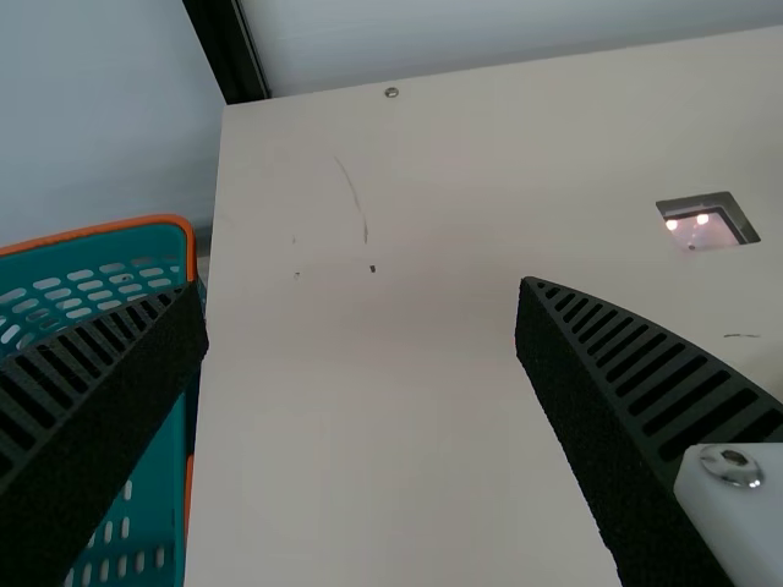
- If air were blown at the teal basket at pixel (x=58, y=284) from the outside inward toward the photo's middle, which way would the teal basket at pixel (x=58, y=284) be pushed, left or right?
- right
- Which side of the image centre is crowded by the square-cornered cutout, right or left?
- right
